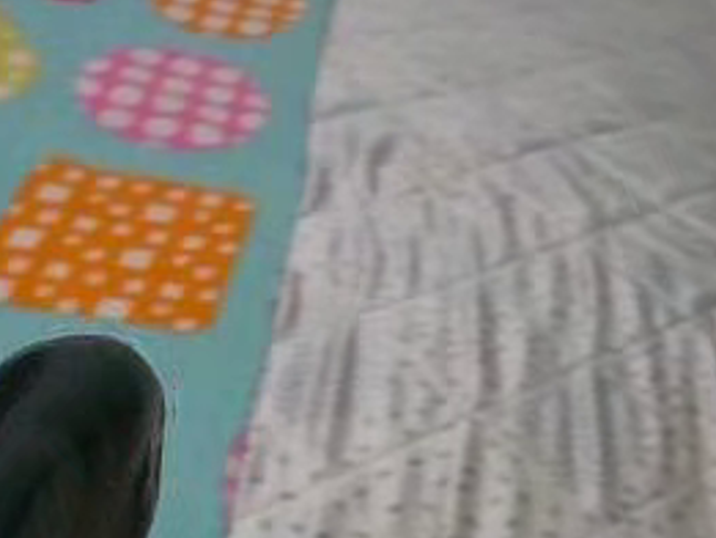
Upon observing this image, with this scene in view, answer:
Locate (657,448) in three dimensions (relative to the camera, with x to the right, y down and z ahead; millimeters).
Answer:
(161, 97, 578)

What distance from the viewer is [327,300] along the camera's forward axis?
2.069ft

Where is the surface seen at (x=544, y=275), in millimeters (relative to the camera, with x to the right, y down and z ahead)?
(118, 6, 687)

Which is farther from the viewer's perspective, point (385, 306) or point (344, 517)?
point (385, 306)

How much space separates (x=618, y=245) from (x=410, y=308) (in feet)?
0.577

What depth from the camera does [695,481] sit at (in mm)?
561

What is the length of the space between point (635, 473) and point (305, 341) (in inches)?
7.36

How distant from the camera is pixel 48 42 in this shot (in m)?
0.797

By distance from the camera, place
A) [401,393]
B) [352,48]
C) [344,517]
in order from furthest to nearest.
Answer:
[352,48]
[401,393]
[344,517]

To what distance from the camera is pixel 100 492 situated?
0.086 meters

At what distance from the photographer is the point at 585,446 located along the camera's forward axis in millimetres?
570

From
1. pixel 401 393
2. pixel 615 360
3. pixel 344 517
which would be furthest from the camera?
pixel 615 360

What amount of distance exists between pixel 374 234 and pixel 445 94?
209mm

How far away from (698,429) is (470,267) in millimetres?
170

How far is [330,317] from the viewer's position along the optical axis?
24.31 inches

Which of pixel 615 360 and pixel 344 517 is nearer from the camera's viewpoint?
pixel 344 517

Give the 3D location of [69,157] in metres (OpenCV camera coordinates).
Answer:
(-0.172, -0.065, 0.695)

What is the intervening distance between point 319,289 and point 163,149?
0.521 feet

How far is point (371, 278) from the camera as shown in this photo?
655 millimetres

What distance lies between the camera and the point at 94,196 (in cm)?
67.0

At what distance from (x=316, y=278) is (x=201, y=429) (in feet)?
0.467

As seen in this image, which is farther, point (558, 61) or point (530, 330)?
point (558, 61)

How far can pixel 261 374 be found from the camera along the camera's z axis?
0.571m
